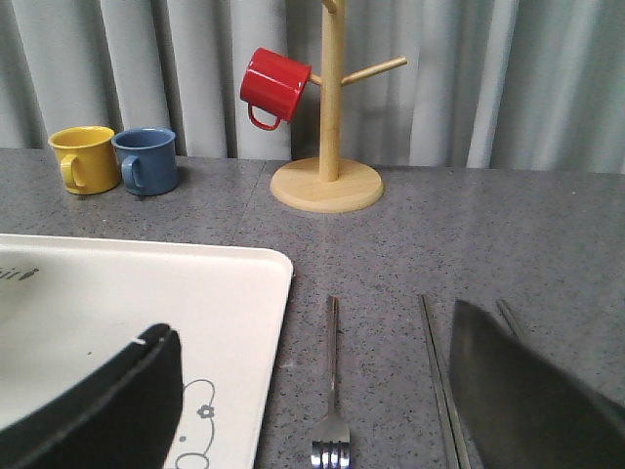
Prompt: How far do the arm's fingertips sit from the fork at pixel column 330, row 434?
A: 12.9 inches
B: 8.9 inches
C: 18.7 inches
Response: B

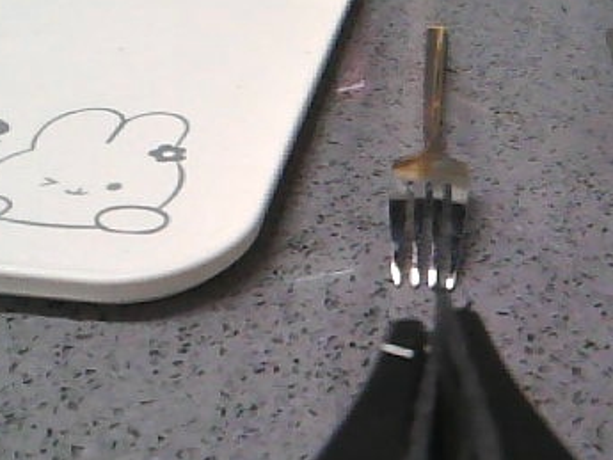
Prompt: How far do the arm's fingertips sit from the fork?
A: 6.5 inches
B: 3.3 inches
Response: A

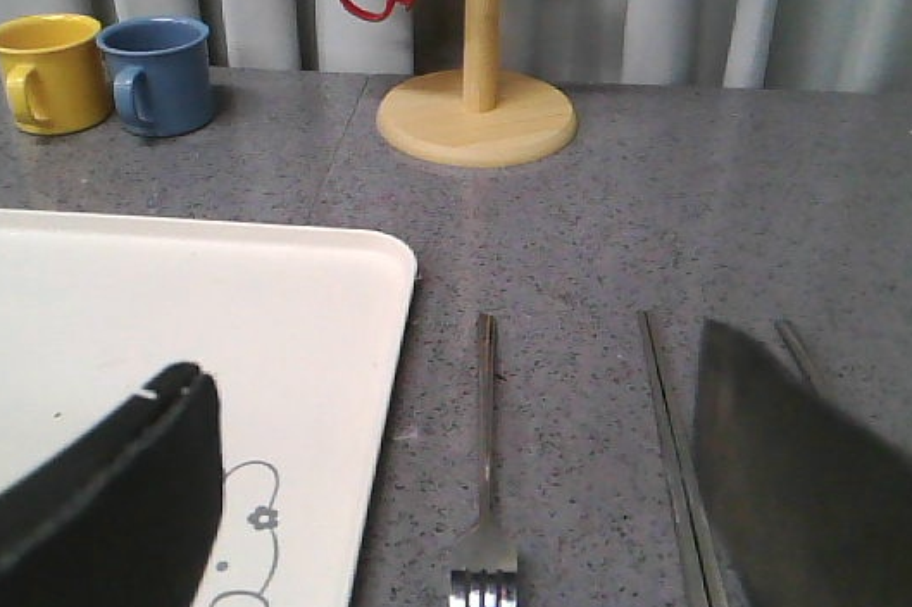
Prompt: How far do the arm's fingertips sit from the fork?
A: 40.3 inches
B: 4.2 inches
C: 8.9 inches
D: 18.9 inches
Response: C

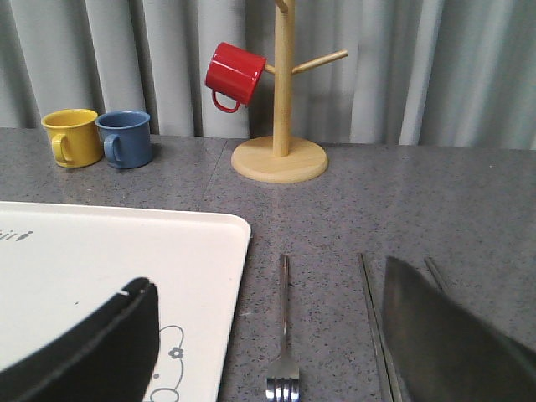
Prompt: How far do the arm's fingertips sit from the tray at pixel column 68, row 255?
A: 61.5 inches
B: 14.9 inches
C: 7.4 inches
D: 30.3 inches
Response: B

